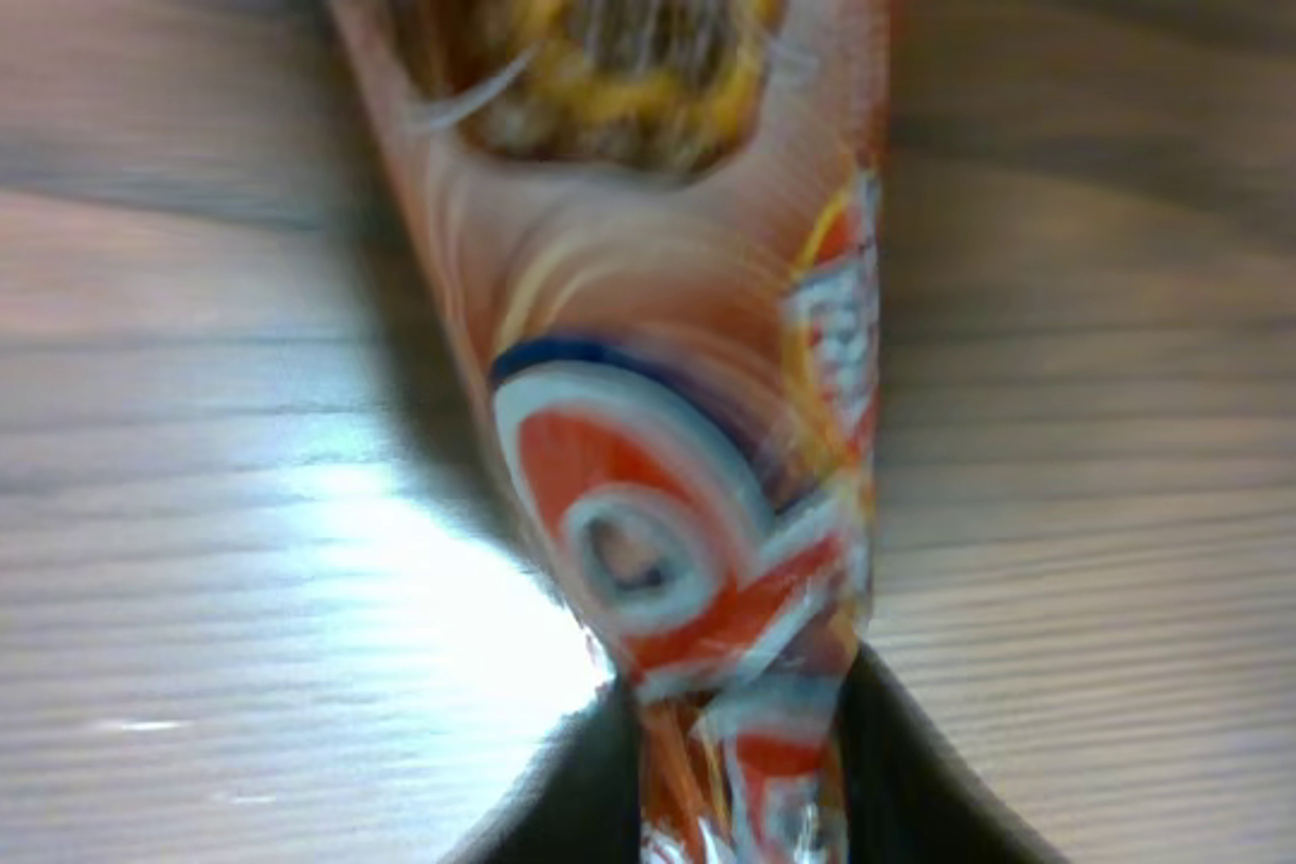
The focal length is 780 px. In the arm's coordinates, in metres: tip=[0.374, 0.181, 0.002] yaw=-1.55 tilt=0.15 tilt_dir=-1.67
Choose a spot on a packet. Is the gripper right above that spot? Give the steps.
Packet: at (632, 142)
Where the gripper would land: (728, 714)
Gap right in the image: about -0.008 m
Gap up in the image: about 0.066 m
Image right, in the arm's axes = (cos(yaw), sin(yaw)) = (cos(-1.55), sin(-1.55)) = (0.021, -1.000)
Image up, in the arm's axes = (-sin(yaw), cos(yaw)) = (1.000, 0.021)
Move = gap right * image right + gap up * image up = -0.008 * (0.021, -1.000) + 0.066 * (1.000, 0.021) = (0.066, 0.009) m
Target = tip + move = (0.374, 0.181) + (0.066, 0.009) = (0.440, 0.190) m
Distance to move = sqrt(0.066^2 + 0.009^2) = 0.067 m
Lined up (within 0.02 m)? 0.067 >= 0.02, so no
